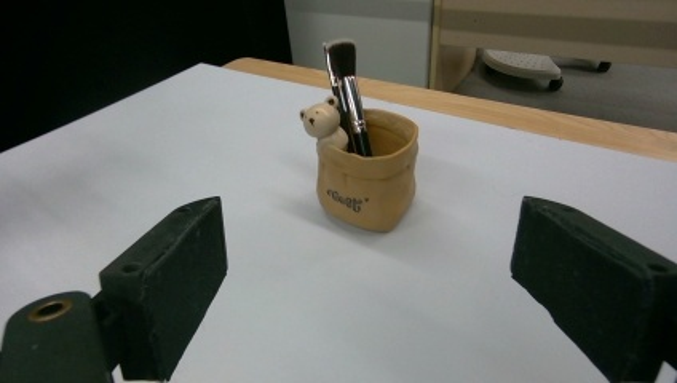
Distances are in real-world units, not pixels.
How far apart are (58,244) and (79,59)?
108.6cm

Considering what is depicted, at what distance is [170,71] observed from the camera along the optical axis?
137.8 centimetres

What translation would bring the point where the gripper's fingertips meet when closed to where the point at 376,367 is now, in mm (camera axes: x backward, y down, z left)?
(-93, 99, -14)

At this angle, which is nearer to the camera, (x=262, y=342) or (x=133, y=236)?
(x=262, y=342)

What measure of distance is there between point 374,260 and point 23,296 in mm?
279

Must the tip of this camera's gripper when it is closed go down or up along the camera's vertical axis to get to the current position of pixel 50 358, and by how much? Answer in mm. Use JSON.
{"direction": "down", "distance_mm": 17}

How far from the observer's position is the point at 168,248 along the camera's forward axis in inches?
2.71

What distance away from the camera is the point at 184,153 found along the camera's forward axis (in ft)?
1.360

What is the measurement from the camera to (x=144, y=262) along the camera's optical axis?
64 millimetres

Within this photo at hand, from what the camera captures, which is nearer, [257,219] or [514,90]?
[257,219]

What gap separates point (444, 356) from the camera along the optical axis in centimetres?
20.6

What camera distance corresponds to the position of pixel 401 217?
0.974 feet

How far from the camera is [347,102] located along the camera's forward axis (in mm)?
281

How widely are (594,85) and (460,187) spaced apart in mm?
1803

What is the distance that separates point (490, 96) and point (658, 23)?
67.8 cm

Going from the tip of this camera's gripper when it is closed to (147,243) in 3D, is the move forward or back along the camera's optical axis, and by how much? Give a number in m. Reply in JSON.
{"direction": "back", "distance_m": 0.042}

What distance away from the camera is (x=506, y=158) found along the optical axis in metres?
0.344

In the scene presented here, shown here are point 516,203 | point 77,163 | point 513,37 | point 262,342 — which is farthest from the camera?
point 513,37

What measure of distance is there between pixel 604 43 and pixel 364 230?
131.7 cm

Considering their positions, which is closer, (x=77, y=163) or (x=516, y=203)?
(x=516, y=203)

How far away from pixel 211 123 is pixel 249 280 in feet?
0.909

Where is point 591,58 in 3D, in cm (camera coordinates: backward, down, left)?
(-118.4, -45.7, -87.2)

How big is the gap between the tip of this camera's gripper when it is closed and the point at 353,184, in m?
0.145

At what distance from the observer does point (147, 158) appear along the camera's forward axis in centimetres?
41.5

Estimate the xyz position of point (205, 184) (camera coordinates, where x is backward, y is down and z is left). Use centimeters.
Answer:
(-36.4, -0.7, 13.9)

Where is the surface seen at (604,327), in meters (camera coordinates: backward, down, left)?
(-0.069, 0.027, -0.053)

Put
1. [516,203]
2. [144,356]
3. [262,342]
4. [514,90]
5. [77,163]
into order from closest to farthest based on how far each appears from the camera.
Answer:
[144,356] → [262,342] → [516,203] → [77,163] → [514,90]
